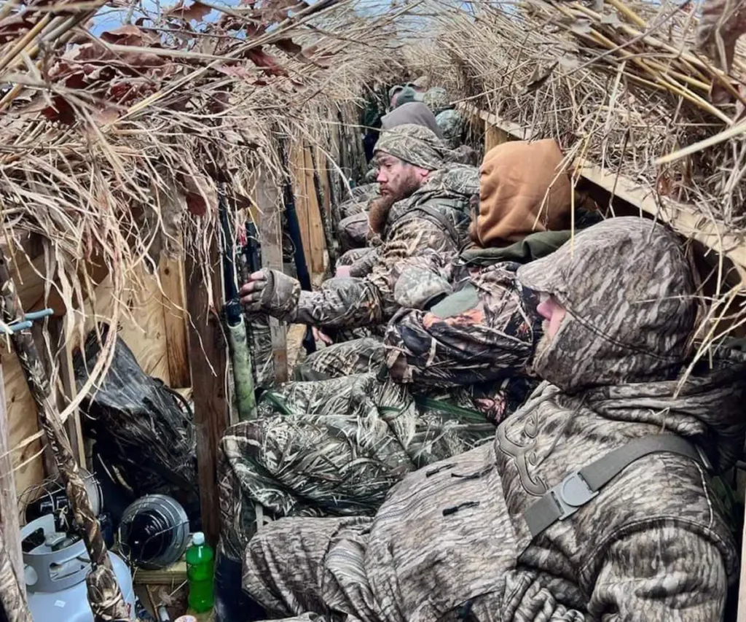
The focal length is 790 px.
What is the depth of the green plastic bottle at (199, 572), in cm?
286.3
